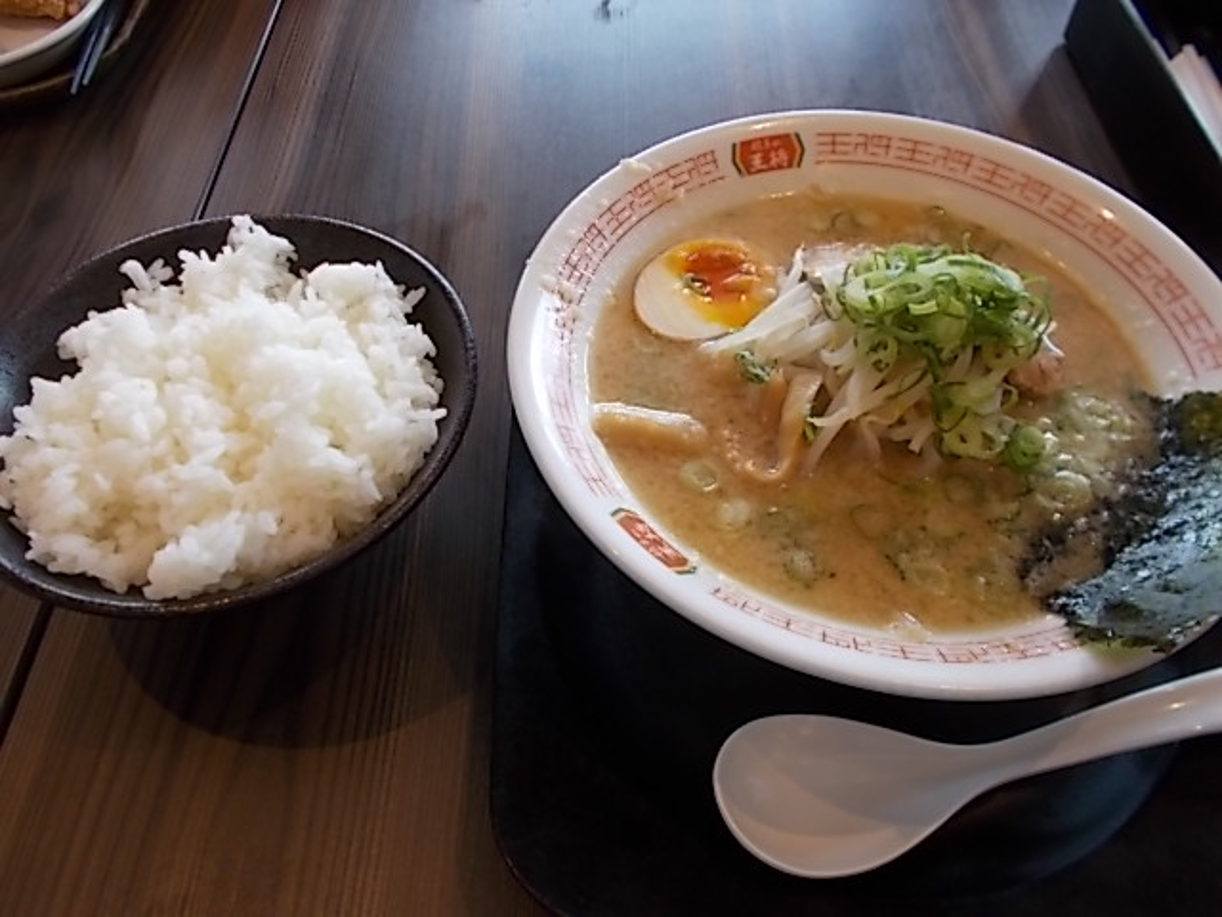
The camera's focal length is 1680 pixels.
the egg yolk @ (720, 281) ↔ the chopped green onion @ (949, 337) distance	8.2 cm
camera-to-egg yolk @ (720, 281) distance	51.2 cm
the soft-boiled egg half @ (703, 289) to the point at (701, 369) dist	3.0 cm
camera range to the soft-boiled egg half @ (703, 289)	50.8 cm
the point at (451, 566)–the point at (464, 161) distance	19.0 cm
